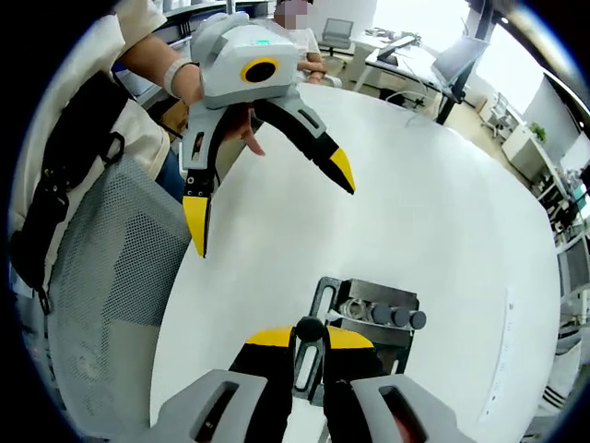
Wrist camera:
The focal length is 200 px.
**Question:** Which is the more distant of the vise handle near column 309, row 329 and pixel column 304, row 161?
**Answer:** pixel column 304, row 161

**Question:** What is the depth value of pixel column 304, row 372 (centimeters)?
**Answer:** approximately 18.0 cm

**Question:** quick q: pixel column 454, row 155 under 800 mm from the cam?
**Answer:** yes

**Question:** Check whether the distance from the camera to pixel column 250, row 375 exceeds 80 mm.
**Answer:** no

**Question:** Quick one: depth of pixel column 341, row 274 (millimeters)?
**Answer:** approximately 232 mm

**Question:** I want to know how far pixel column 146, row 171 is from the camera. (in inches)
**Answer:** approximately 7.2 in

